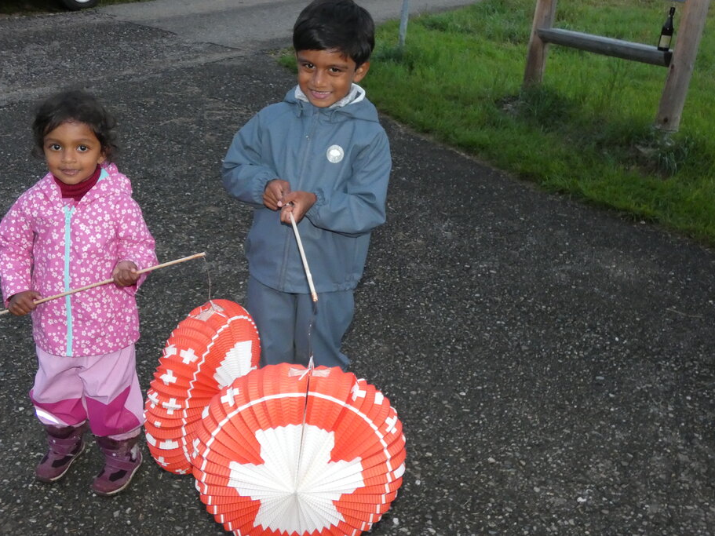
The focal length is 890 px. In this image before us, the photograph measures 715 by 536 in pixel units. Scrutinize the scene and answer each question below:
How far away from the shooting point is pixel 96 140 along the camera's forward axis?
8.52 feet

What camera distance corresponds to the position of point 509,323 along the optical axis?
13.7 feet

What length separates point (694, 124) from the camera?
6.74 metres

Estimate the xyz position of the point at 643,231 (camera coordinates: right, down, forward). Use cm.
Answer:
(167, -22, 521)

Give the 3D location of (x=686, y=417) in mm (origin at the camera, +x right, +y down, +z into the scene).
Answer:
(1322, 603, 3580)

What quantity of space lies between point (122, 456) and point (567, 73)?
20.0ft

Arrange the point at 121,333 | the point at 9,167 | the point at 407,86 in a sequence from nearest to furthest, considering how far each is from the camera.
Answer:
the point at 121,333 < the point at 9,167 < the point at 407,86

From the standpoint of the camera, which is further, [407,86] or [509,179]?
[407,86]

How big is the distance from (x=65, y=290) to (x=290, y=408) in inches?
33.2

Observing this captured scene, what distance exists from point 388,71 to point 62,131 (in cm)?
532

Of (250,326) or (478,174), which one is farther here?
(478,174)

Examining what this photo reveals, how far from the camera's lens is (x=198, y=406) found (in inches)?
106

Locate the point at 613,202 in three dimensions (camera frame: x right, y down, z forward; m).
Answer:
(1.56, -0.40, 5.43)

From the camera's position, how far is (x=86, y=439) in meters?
3.19

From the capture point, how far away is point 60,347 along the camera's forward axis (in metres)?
2.65

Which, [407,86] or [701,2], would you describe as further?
[407,86]

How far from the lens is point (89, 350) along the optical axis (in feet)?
8.75

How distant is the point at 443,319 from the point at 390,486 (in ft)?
6.56

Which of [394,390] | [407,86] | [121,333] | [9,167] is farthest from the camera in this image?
[407,86]

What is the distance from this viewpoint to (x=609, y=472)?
10.6 ft

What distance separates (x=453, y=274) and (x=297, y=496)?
2.57 meters

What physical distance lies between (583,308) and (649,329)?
321mm

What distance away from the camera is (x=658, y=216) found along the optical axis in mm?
5292
